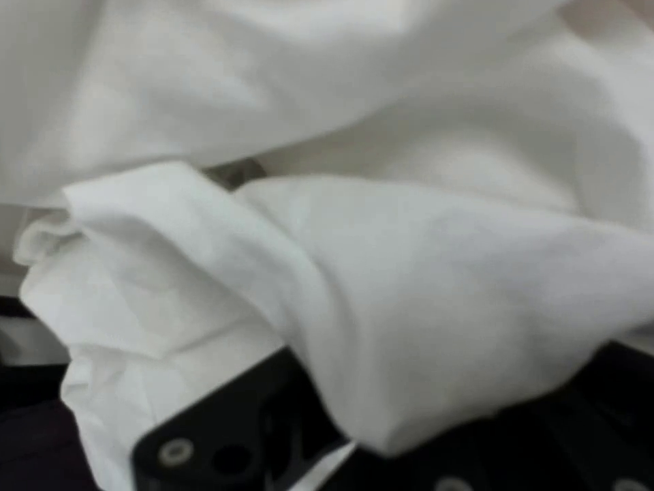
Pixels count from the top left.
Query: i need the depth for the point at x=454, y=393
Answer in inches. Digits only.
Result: 3.7
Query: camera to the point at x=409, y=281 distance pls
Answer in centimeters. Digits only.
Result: 10.7
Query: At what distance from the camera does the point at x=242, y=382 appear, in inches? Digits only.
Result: 4.0
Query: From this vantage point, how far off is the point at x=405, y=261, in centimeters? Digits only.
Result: 10.8
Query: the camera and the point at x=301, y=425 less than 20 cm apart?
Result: yes
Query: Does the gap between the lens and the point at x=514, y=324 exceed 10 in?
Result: no
